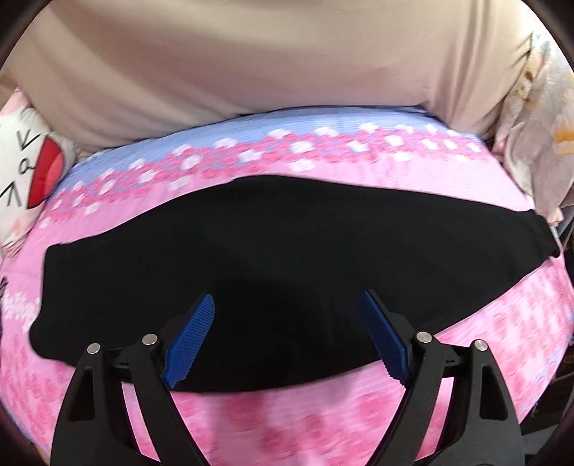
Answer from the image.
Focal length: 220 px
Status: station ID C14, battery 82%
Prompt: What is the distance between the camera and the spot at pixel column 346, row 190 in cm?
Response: About 26.4 cm

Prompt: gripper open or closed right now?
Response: It's open, with its two fingers apart.

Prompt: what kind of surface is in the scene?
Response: It's a soft surface covered with a pink patterned sheet, probably a bed.

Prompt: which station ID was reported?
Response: The station ID is C14.

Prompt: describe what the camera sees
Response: A black cloth is spread out on a pink patterned sheet, with a two-fingered gripper in front, a beige fabric behind and part of a patterned pillow at the left.

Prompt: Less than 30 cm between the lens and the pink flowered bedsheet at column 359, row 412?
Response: Yep

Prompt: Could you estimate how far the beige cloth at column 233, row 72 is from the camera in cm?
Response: About 29.7 cm

